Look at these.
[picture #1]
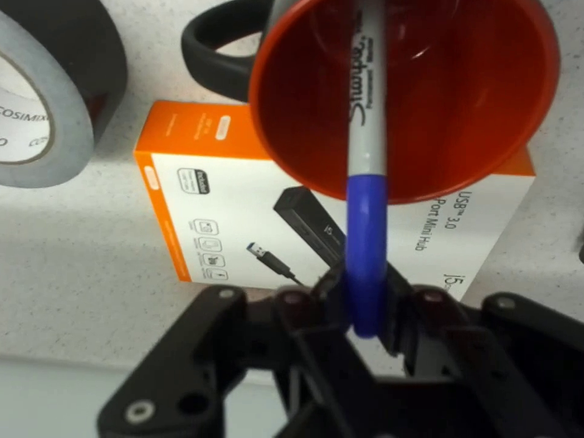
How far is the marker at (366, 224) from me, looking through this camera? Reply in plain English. Estimated at 15.2 centimetres.
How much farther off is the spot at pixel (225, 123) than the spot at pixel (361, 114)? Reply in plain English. 7.8 centimetres, approximately.
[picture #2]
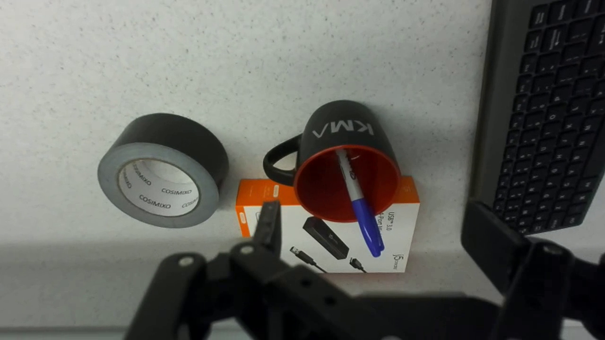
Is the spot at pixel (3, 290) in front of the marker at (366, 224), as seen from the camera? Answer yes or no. No
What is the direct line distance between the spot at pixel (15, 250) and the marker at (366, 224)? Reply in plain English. Straight line: 52.6 centimetres.
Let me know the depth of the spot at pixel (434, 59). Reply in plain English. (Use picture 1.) Roughly 19.0 centimetres.
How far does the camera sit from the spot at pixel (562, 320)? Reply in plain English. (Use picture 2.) 8.0 centimetres.
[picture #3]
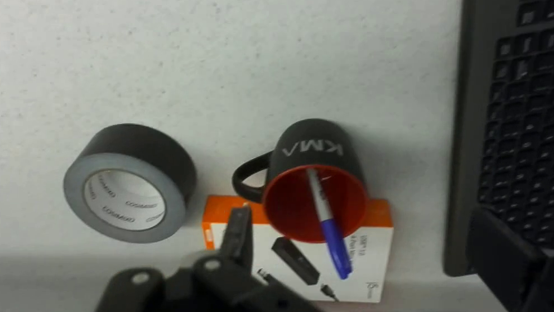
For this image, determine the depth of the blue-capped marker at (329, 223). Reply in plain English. The depth is 34.8 centimetres.
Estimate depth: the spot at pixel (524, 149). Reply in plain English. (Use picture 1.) 21.8 centimetres from the camera.
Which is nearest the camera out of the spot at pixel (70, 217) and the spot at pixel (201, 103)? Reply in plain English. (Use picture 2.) It looks like the spot at pixel (201, 103) is nearer.
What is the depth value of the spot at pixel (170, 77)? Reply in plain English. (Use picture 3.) Its depth is about 37.3 centimetres.
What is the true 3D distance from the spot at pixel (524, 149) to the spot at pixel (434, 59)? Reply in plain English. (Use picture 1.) They're about 6.7 centimetres apart.
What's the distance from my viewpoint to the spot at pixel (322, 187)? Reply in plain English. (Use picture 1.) Roughly 16.8 centimetres.
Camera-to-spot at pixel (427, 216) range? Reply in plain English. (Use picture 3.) About 44.5 centimetres from the camera.
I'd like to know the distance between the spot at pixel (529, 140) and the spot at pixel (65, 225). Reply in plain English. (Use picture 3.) 50.9 centimetres or so.
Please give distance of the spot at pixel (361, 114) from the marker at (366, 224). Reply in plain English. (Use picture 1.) I'd say 3.8 centimetres.
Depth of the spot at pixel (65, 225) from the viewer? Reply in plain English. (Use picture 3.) I'd estimate 49.7 centimetres.
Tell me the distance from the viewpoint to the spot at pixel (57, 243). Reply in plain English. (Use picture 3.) Depth: 51.9 centimetres.
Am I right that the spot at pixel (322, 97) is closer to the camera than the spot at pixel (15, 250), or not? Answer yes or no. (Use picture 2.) Yes
